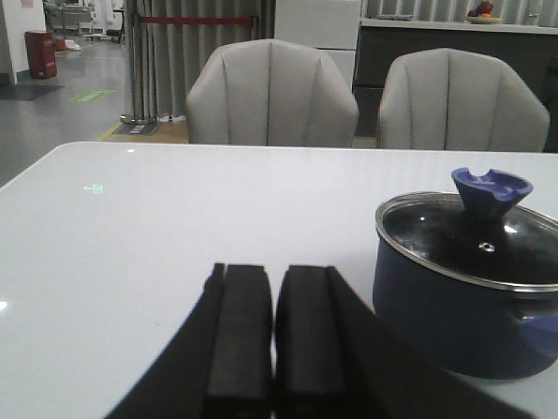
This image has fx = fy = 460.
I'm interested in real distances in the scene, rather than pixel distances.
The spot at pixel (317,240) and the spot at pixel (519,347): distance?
26.1 cm
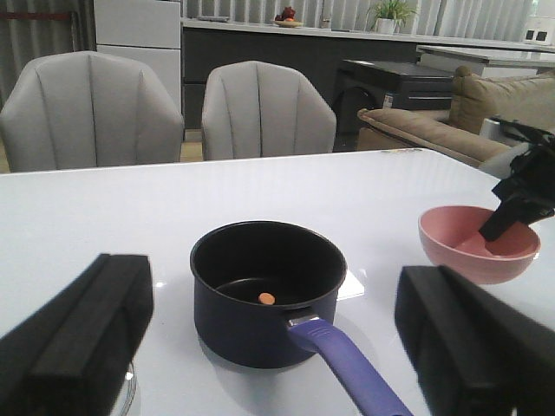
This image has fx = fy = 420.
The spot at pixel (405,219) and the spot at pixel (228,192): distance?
33.7 cm
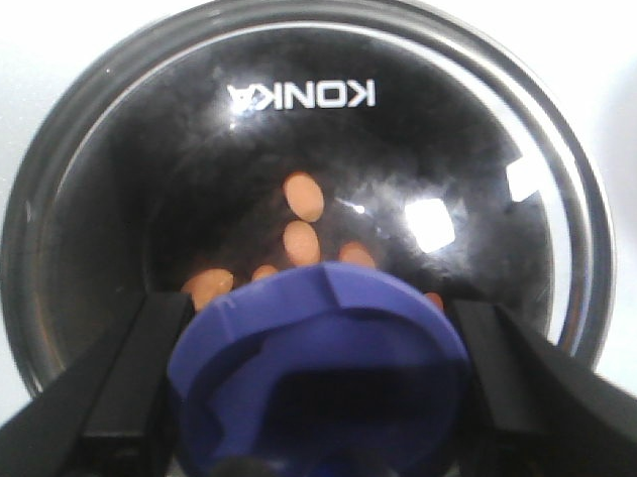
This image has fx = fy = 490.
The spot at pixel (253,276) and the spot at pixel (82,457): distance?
16.4 cm
